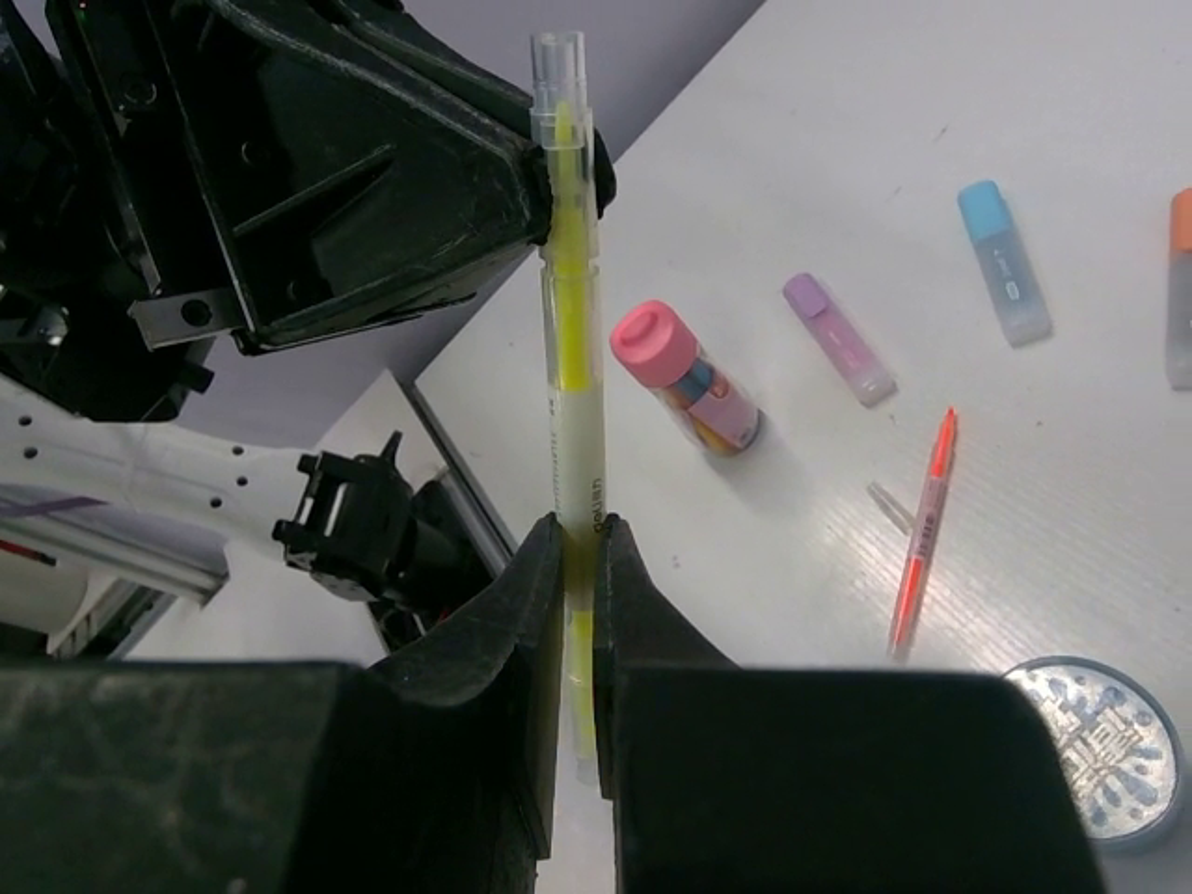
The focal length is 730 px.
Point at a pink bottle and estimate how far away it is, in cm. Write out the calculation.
Pixel: (656, 345)
Edge pixels: (662, 402), (710, 360)
Apparent size = √((710 - 662)² + (402 - 360)²) = 64 px
True size ≈ 3.7 cm
Depth = focal length · true size / apparent size = 730 · 3.7 / 64 = 42.2 cm
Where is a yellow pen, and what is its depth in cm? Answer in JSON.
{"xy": [561, 116], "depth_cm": 11.1}
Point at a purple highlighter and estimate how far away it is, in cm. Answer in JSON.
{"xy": [846, 349], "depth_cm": 46.2}
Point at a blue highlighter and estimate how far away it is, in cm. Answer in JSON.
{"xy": [1012, 284], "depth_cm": 41.8}
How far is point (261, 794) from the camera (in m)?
0.03
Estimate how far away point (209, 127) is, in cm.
14.9
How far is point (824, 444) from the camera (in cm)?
45.4
